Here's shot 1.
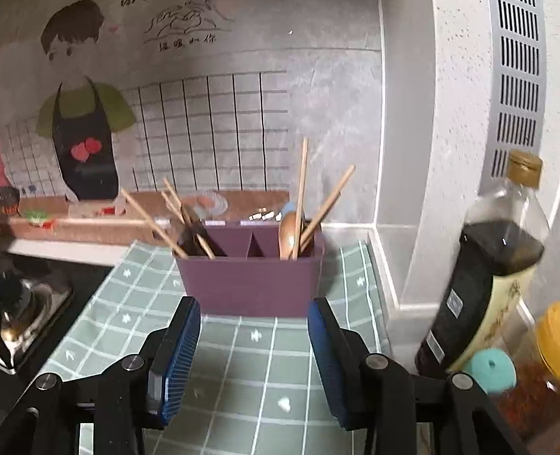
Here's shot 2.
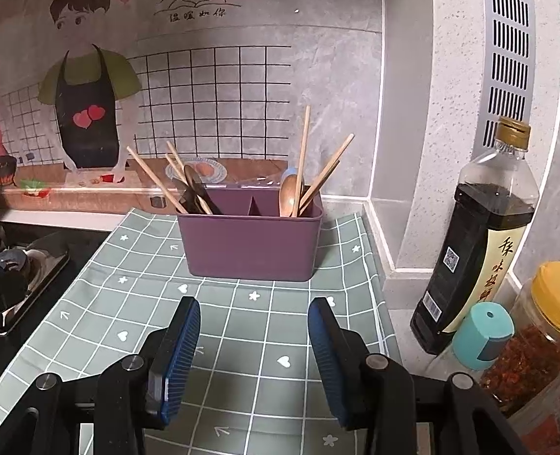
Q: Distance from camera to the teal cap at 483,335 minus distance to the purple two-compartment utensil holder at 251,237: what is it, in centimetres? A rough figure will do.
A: about -19 cm
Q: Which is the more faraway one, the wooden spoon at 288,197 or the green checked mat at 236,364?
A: the wooden spoon
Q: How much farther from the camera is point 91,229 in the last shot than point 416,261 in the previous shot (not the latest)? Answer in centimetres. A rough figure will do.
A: 21 cm
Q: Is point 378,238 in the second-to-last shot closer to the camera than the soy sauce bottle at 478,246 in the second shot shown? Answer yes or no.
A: no
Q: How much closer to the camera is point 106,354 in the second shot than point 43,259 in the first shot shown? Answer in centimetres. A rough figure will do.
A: 23 cm
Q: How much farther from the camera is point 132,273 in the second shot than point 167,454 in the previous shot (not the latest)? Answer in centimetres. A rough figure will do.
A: 19 cm
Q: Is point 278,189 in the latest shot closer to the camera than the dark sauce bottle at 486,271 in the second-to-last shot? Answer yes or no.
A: no
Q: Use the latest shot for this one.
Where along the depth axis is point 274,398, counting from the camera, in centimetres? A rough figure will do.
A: about 27 cm
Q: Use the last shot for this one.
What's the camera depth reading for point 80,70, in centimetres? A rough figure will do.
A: about 42 cm
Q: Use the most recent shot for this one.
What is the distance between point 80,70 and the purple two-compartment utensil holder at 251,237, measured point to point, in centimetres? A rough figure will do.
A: about 46 cm
